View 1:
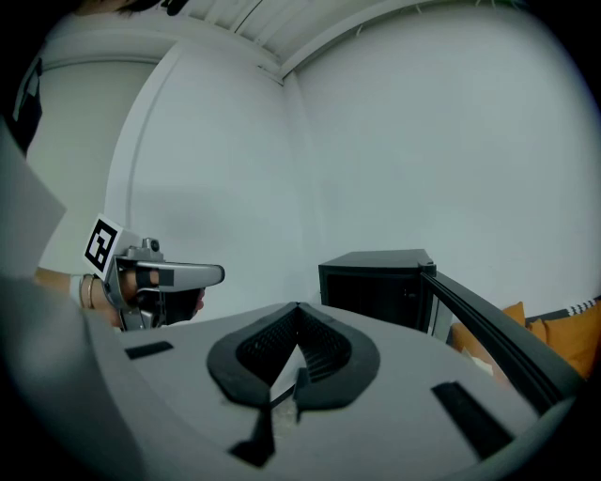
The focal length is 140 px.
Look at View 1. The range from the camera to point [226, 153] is 24.5 in.
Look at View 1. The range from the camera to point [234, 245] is 25.0 in.
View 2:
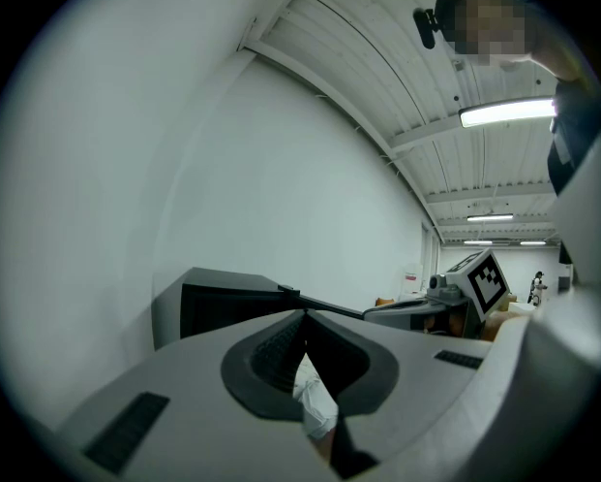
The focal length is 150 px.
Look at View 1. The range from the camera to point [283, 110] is 37.3 in.
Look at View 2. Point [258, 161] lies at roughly 31.8 in from the camera.
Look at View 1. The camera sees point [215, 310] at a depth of 21.0 in.
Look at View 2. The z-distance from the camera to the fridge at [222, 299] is 15.9 in.
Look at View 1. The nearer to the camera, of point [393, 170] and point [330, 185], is point [393, 170].
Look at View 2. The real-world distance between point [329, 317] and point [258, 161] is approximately 36.8 in.
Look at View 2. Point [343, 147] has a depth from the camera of 49.6 in.
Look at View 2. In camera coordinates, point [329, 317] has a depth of 3.7 in.
